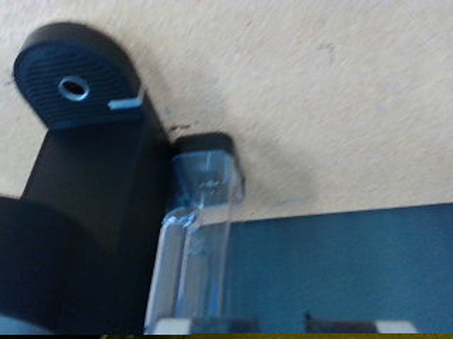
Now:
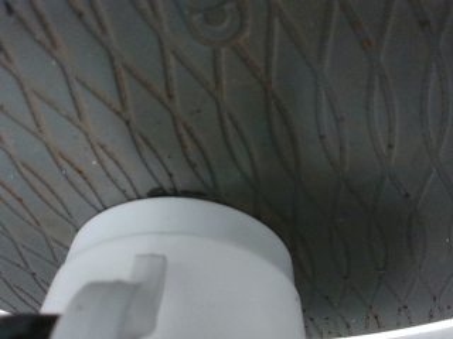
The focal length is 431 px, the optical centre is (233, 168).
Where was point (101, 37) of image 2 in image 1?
out of view
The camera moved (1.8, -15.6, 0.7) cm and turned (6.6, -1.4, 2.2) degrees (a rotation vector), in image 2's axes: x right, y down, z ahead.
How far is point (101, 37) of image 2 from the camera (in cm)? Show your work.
Same point in image 1: out of view, so can't triangulate
Depth by eye ≈ 7.7 cm
